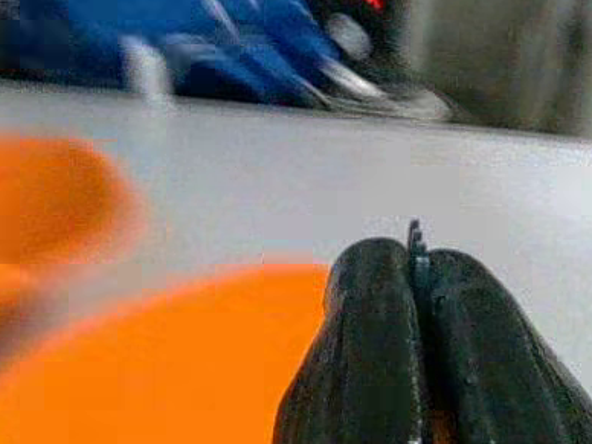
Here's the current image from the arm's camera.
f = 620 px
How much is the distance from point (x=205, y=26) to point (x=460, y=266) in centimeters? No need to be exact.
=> 67
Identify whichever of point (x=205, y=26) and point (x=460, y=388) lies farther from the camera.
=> point (x=205, y=26)
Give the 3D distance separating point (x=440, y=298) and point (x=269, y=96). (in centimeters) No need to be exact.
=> 70
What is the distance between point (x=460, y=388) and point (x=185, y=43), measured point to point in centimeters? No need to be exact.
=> 68
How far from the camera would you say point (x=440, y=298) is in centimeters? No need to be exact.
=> 8
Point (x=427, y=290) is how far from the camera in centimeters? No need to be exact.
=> 8
